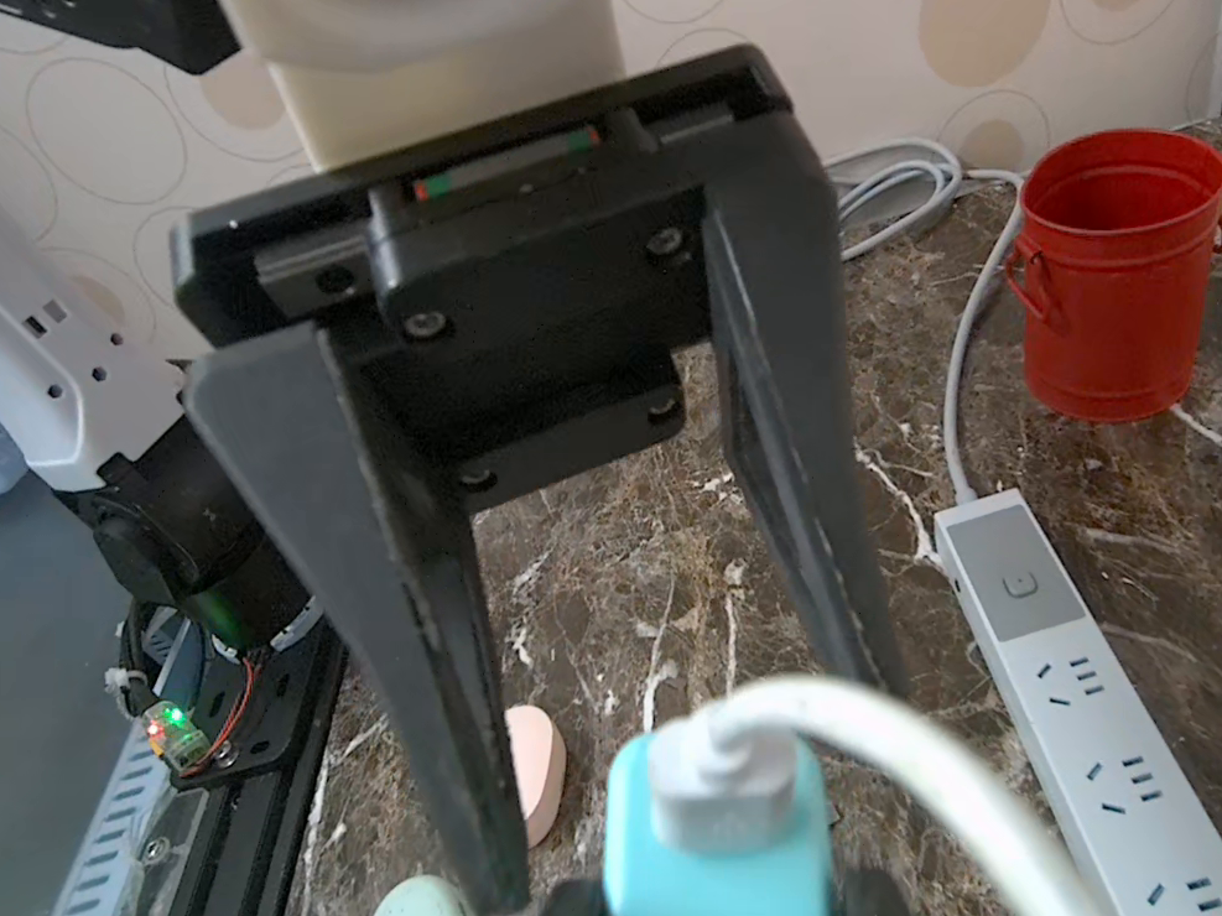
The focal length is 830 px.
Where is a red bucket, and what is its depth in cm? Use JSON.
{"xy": [1111, 264], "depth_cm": 40.1}
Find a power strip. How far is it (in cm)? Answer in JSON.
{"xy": [1143, 837], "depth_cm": 29.0}
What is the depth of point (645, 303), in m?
0.150
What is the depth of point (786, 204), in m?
0.126
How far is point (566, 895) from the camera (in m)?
0.088
